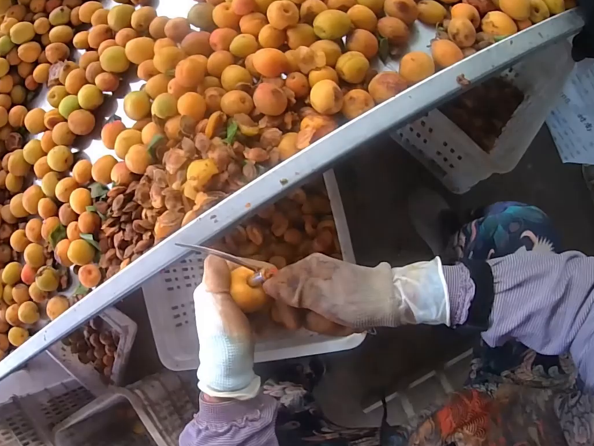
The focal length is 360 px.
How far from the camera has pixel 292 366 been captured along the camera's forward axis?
0.629 m

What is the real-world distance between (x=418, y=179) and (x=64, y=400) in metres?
1.119

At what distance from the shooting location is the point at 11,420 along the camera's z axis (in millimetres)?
601

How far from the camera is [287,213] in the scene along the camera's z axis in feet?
2.467

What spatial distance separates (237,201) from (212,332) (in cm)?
13.6

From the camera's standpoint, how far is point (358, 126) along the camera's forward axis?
1.102 feet

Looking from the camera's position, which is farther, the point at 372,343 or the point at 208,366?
the point at 372,343

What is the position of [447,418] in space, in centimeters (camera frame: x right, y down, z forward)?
(17.2, 19.7, 31.3)

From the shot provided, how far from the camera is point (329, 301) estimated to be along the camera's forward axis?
27.4cm

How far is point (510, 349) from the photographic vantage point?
33.2 cm

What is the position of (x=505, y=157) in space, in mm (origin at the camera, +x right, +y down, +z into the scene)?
(338, -112, 490)

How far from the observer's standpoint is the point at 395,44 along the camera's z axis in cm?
37.4

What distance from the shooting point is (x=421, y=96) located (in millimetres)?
327

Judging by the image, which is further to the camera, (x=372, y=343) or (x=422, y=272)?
(x=372, y=343)

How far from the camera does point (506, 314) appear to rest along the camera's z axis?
25.2 centimetres

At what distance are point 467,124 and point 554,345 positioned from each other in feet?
1.766

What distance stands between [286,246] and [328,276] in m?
0.416

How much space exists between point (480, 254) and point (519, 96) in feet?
1.886

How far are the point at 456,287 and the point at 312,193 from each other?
1.625ft

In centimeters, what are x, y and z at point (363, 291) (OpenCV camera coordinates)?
(5.4, 5.3, 27.6)

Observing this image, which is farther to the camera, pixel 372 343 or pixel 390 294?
pixel 372 343
